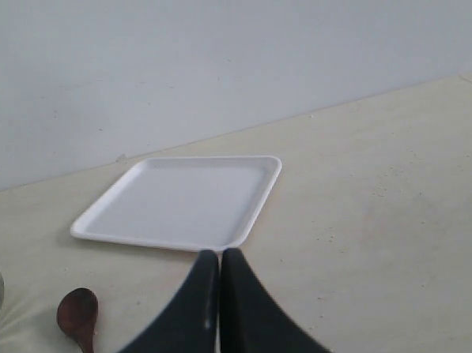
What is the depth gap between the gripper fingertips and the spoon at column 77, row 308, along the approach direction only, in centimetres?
22.1 cm

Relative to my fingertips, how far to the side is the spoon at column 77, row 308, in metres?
Left by 0.140 m

